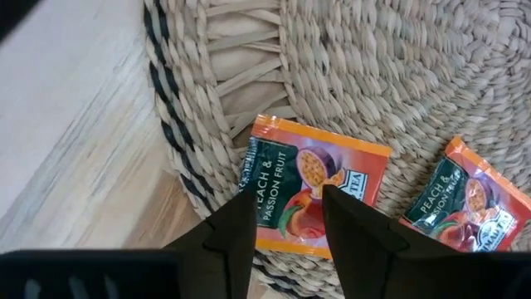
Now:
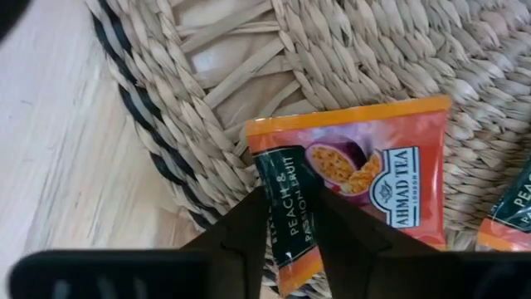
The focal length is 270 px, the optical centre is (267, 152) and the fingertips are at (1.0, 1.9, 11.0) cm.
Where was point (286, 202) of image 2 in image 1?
[261, 182]
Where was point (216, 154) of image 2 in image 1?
[215, 133]
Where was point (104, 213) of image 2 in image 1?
[113, 167]
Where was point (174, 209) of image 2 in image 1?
[172, 172]
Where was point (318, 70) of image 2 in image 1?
[302, 86]
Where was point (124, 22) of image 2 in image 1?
[169, 17]
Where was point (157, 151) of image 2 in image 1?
[167, 120]
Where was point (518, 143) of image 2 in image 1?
[427, 167]
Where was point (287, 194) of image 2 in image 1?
[265, 178]
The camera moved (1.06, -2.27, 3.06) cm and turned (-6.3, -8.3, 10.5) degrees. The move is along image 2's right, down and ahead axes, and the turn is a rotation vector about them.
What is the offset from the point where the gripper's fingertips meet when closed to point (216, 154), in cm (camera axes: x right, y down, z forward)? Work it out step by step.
Match in image 1: (215, 133)
Lens distortion: small
Without the rotation = (215, 133) rotated by (6.3, 8.3, -10.5) degrees = (249, 110)
Disparity in y = 110 - 154 = -44 px
Pixels from centre = 110 - 152 = -42 px
Depth = (focal length * move down - pixels from centre * move ahead) / disparity = (270 * (-2.27) - (-42) * 3.06) / (-44) = (-612.9 - (-128.52)) / (-44) = -484.38 / (-44) = 11.0 cm
Right of the camera = (x - centre x) * depth / focal length = (216 - 267) * 11.0 / 270 = -2.1 cm
Down from the camera = (y - centre y) * depth / focal length = (154 - 152) * 11.0 / 270 = 0.1 cm
From the fingertips = (right, down, depth) - fingertips = (-2.1, 0.1, 11.0) - (1.0, 1.9, 11.0) = (-3.1, -1.8, 0.0) cm
Between the fingers? maybe
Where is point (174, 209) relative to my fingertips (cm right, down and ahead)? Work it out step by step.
Match in image 1: (172, 172)
Lens distortion: small
Without the rotation = (172, 172) rotated by (6.3, 8.3, -10.5) degrees = (217, 155)
Disparity in y = 155 - 209 = -54 px
Pixels from centre = 155 - 152 = 3 px
Depth = (focal length * move down - pixels from centre * move ahead) / disparity = (270 * (-2.27) - 3 * 3.06) / (-54) = (-612.9 - 9.18) / (-54) = -622.08 / (-54) = 11.5 cm
Right of the camera = (x - centre x) * depth / focal length = (174 - 267) * 11.5 / 270 = -4.0 cm
Down from the camera = (y - centre y) * depth / focal length = (209 - 152) * 11.5 / 270 = 2.4 cm
From the fingertips = (right, down, depth) - fingertips = (-4.0, 2.4, 11.5) - (1.0, 1.9, 11.0) = (-5.0, 0.5, 0.5) cm
Between the fingers? maybe
